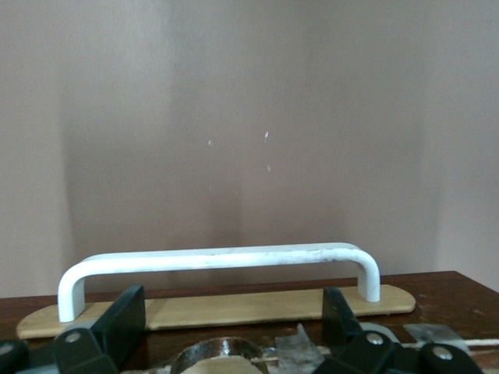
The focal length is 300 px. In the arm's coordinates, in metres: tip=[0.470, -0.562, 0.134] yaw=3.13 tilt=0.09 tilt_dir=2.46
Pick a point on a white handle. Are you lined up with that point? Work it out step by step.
White handle: pixel (219, 261)
Where the gripper would land: (232, 231)
Error right in the picture ≈ -0.007 m
Error up in the picture ≈ 0.019 m (measured parallel to the ground, though from here the point appears below the landing spot)
Picture right, in the arm's axes = (cos(yaw), sin(yaw)) = (cos(3.13), sin(3.13)) = (-1.000, 0.012)
Picture up, in the arm's axes = (-sin(yaw), cos(yaw)) = (-0.012, -1.000)
Move = error right * picture right + error up * picture up = -0.007 * (-1.000, 0.012) + 0.019 * (-0.012, -1.000) = (0.007, -0.019) m
New position = tip + move = (0.470, -0.562) + (0.007, -0.019) = (0.477, -0.581) m
Distance to move = sqrt(0.007^2 + (-0.019)^2) = 0.02025 m
Lined up (within 0.02 m)? 0.02025 >= 0.02, so no
